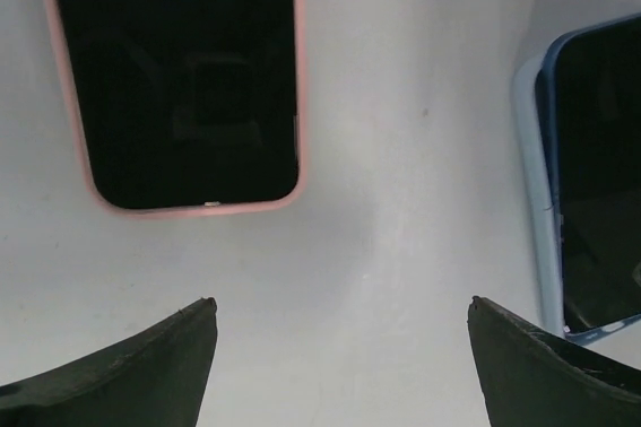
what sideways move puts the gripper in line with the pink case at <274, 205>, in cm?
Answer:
2.5 centimeters to the left to line up with the pink case at <274, 205>.
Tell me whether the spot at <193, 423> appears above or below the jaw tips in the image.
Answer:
The spot at <193, 423> appears below the jaw tips in the image.
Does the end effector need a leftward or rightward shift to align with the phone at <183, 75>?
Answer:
From what I can see, left.
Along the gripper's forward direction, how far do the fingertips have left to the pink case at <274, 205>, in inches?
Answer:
1.4 inches ahead.
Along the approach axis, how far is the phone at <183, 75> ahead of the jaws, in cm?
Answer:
The phone at <183, 75>: 5.3 centimeters.
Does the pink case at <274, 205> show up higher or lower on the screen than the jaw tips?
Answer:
The pink case at <274, 205> is higher in the image.
